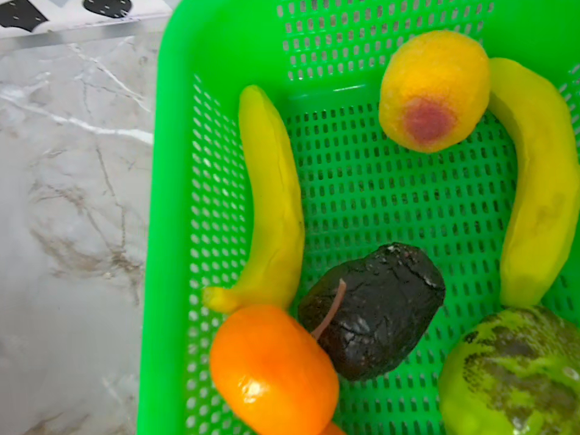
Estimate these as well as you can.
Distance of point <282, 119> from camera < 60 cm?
yes
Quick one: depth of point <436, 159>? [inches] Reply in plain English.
The camera is separated from point <436, 159> by 11.1 in.
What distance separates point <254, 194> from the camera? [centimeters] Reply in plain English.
The distance from the camera to point <254, 194> is 26.5 cm.
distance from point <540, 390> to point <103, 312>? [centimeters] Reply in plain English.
Point <540, 390> and point <103, 312> sit about 25.8 cm from each other.
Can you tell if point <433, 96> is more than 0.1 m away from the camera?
yes
